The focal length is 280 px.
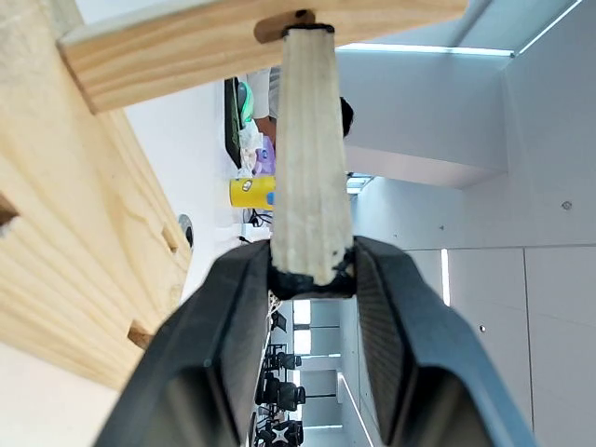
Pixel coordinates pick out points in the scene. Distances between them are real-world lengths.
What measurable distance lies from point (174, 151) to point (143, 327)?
20.2 centimetres

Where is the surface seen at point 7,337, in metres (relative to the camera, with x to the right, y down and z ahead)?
(-0.112, 0.039, 0.106)

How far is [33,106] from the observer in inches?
4.43

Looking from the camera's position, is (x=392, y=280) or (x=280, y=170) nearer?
(x=392, y=280)

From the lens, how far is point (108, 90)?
140mm

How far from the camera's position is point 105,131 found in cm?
16.0

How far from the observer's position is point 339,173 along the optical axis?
10.2 centimetres

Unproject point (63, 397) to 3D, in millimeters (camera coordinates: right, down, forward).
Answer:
(-132, 89, 154)

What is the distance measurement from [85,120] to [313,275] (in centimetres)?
14.5

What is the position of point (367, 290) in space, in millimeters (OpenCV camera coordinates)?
(17, 14, 75)

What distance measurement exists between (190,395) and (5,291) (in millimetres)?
97

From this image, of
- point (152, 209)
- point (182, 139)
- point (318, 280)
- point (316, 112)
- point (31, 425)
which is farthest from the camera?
point (182, 139)

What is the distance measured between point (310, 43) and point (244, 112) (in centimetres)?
71.2

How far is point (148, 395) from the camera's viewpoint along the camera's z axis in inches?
1.98

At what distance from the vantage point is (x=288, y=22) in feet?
0.40

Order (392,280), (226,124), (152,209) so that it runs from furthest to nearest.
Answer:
(226,124) → (152,209) → (392,280)

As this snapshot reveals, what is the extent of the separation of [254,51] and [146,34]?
4.6 cm

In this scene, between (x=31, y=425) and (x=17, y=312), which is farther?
(x=31, y=425)

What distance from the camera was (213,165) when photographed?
19.57 inches

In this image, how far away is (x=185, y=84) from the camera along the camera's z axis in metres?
0.15

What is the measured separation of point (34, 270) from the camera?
11.4 centimetres

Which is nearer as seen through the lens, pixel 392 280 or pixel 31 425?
pixel 392 280
